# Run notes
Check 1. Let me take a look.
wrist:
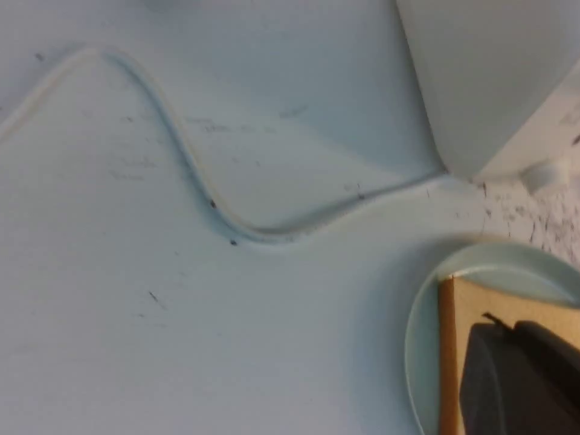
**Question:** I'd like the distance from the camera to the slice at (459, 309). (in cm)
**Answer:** 36.7 cm

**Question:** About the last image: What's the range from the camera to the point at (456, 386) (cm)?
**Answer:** 34.9 cm

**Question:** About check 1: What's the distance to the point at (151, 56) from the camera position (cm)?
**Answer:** 40.5 cm

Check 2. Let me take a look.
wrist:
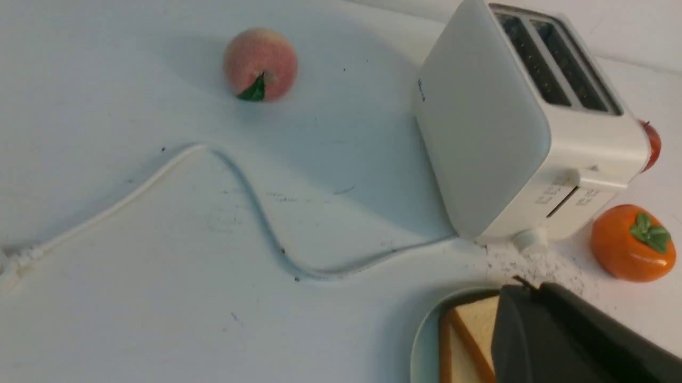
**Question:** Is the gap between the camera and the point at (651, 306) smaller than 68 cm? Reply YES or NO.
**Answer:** YES

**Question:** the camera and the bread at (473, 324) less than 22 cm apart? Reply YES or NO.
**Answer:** NO

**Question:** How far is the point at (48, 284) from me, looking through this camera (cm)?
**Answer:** 35.5 cm

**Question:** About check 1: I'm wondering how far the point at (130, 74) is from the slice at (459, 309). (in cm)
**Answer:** 28.3 cm

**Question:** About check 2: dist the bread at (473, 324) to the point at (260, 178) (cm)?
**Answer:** 23.9 cm

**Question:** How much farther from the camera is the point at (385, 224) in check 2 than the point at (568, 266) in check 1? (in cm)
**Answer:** 8.0 cm

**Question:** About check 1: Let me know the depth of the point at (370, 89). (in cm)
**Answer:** 44.9 cm

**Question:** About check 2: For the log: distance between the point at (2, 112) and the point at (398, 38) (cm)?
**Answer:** 49.8 cm

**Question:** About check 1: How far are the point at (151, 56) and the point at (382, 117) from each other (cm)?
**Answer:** 18.4 cm

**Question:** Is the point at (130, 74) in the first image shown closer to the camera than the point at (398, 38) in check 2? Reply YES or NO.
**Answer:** YES

